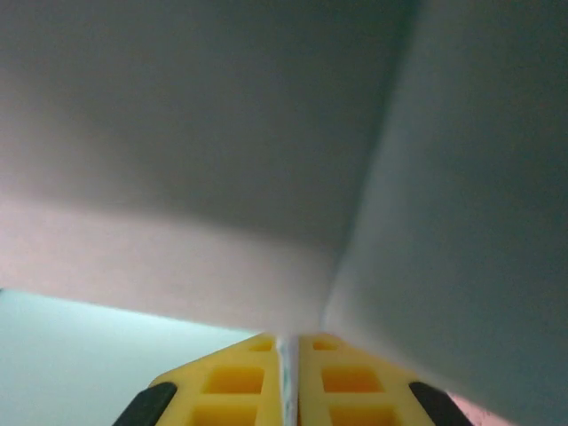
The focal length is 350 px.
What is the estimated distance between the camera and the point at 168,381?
6.4cm

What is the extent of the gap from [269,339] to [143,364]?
0.345 ft

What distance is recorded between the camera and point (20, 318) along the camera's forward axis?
166mm

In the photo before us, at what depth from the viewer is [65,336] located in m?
0.16

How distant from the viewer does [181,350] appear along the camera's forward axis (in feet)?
0.52

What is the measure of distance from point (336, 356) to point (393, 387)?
0.01 m

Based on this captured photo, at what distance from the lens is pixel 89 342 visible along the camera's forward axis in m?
0.16

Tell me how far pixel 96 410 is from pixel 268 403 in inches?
5.41

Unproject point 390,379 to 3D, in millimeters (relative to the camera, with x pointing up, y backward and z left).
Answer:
(-30, -64, -20)

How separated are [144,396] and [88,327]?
4.99 inches

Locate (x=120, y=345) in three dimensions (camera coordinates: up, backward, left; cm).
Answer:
(-6.0, -16.1, 7.7)

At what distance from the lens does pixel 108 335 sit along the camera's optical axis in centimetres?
16.2

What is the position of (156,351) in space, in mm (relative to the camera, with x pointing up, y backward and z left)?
(-62, -160, 60)

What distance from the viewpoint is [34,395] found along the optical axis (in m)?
0.16

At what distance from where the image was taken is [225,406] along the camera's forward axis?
0.06m

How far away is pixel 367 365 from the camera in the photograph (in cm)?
7.0
